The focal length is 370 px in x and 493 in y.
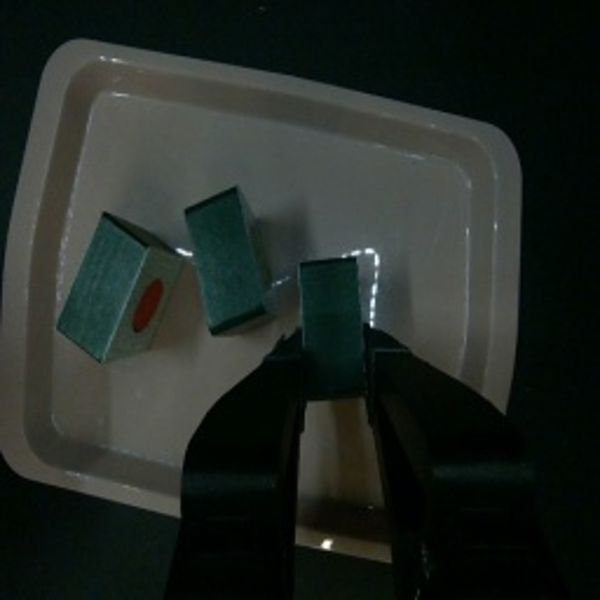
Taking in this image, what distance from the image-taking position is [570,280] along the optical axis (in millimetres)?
172

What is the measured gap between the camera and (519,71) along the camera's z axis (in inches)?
6.82

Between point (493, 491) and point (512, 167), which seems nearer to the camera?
point (493, 491)

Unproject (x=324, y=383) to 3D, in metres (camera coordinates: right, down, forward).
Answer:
(0.007, 0.020, 0.121)

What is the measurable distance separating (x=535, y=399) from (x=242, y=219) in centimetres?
14.8

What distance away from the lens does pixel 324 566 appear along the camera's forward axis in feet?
0.55

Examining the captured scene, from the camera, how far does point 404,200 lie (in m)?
0.17

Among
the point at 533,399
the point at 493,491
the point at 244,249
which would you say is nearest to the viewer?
the point at 493,491

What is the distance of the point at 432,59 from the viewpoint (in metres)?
0.17

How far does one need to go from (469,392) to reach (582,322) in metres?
0.12

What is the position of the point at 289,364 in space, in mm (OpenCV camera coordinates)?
(-4, 14, 110)

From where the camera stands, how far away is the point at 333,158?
0.560 feet

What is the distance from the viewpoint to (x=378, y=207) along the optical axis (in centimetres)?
17.1

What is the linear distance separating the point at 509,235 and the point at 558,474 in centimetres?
8.8

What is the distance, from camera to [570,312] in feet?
0.56

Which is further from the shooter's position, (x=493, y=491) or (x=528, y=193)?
(x=528, y=193)

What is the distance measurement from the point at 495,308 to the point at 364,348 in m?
0.07

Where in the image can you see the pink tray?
(446, 141)
